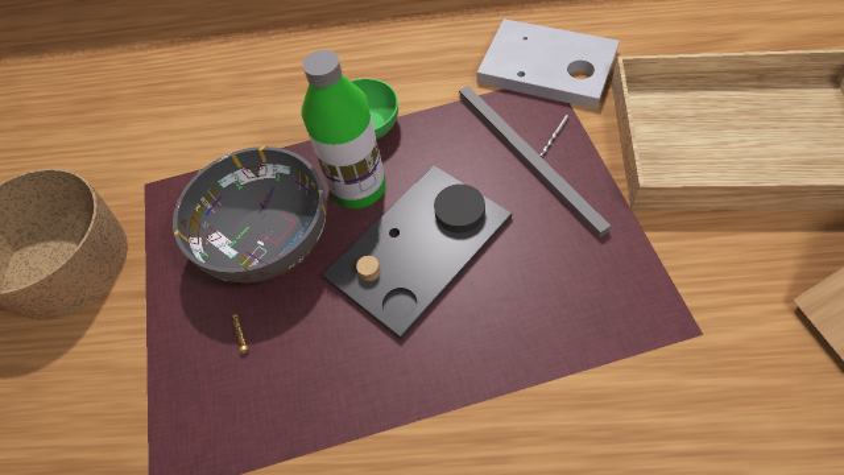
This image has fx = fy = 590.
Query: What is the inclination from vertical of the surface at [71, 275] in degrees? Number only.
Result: 4
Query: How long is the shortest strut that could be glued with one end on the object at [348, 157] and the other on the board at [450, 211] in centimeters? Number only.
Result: 2.2
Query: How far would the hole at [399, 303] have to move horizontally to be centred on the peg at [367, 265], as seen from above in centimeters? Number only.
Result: 4.5
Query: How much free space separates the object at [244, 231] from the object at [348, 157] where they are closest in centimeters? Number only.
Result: 0.7
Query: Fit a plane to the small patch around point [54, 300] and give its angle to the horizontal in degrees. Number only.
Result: 84
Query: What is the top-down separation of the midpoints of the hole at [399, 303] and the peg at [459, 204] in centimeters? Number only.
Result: 11.2
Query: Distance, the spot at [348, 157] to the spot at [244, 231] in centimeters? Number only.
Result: 14.4
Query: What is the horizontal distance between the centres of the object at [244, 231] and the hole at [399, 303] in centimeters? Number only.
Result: 15.9
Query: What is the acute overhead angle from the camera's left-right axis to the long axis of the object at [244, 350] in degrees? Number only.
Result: 66
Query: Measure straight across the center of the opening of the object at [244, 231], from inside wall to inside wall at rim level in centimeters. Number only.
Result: 13.3
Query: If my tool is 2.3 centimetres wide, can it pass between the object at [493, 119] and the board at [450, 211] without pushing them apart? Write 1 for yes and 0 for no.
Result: 1
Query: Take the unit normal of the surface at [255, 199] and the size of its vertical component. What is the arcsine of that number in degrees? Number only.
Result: 52
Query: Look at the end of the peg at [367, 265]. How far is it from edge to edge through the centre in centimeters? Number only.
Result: 2.0
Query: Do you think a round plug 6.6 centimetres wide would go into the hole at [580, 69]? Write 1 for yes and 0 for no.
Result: 0
